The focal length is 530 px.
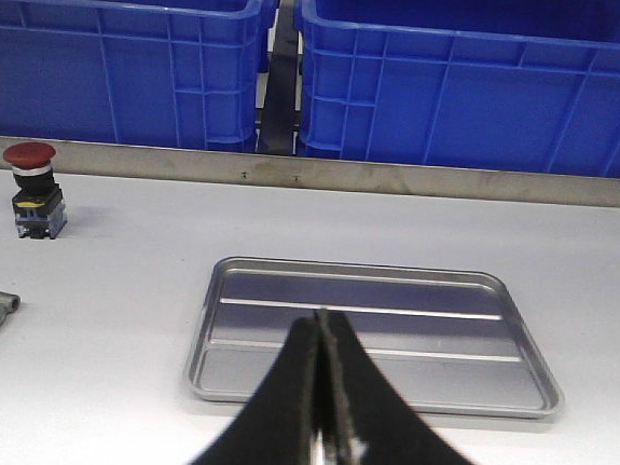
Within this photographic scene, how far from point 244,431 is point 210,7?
2.601ft

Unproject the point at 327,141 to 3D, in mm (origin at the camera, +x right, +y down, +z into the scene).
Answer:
(19, -97, 567)

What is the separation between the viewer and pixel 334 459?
8.4cm

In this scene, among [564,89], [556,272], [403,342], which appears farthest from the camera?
[564,89]

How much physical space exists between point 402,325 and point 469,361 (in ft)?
0.17

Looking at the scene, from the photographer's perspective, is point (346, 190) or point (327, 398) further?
point (346, 190)

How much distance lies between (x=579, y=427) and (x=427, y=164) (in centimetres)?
32.0

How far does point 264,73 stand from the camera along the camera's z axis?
754 mm

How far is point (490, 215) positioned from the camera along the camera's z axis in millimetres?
560

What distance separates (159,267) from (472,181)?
34.6 centimetres

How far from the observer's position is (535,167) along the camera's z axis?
0.58 meters

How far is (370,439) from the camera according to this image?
7.1 cm

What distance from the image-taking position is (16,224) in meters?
0.45

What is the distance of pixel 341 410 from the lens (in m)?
0.08

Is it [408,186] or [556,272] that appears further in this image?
[408,186]

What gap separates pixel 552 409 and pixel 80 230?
39.8 cm

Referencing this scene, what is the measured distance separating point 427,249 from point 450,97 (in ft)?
0.53

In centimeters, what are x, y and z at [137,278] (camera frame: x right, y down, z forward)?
(-13.7, 3.7, 42.5)

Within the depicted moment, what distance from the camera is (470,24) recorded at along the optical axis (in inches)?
30.89

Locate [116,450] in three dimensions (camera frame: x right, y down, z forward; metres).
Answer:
(-0.104, 0.117, 0.293)

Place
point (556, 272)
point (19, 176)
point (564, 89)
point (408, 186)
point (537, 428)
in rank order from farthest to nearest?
point (408, 186) → point (564, 89) → point (556, 272) → point (19, 176) → point (537, 428)

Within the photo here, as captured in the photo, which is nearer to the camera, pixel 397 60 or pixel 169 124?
pixel 397 60

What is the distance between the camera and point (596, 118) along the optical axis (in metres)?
0.54
